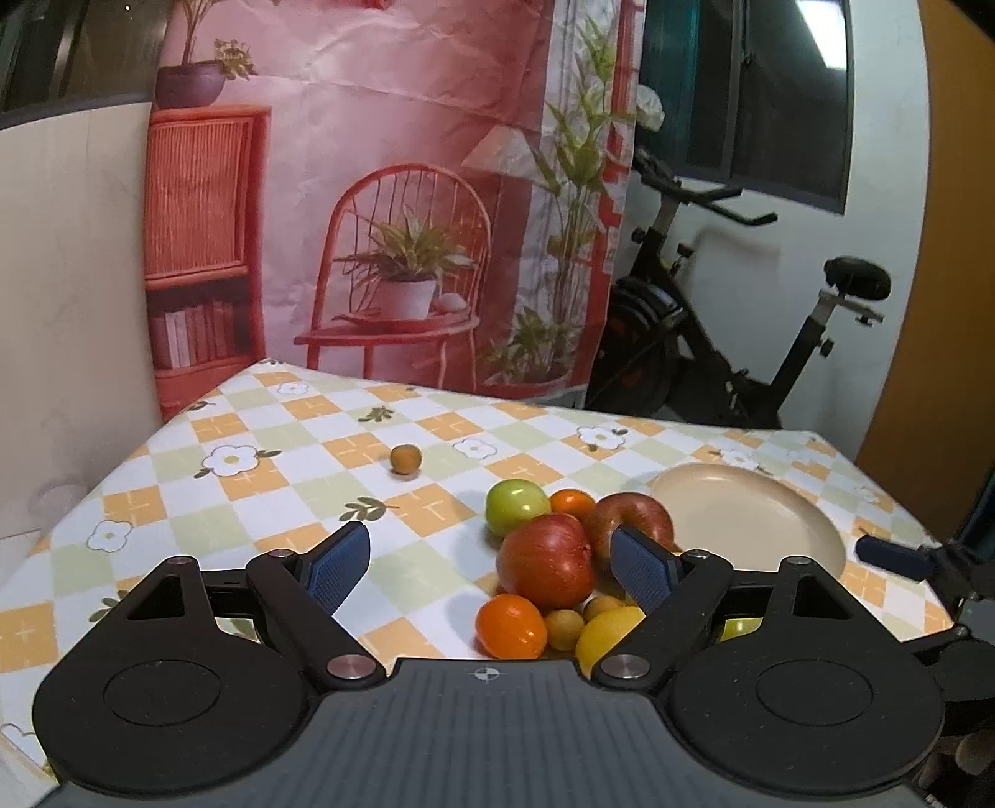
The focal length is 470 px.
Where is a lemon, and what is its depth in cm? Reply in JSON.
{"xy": [606, 633], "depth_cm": 21.2}
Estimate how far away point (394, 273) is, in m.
0.910
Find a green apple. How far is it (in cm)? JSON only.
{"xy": [512, 507], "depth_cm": 32.4}
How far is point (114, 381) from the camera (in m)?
0.819
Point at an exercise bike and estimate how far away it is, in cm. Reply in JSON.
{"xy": [794, 360], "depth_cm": 106.4}
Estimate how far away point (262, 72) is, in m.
0.546
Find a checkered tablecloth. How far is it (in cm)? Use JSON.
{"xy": [248, 472], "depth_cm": 37.0}
